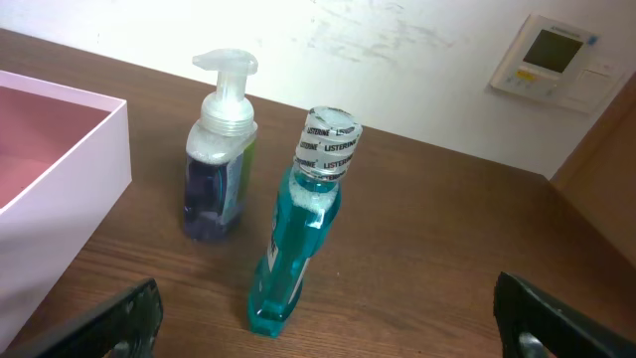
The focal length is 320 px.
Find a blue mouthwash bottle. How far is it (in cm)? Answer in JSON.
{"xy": [308, 203], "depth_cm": 18.4}
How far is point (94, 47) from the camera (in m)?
0.553
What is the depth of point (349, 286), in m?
0.310
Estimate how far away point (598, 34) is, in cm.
53.8
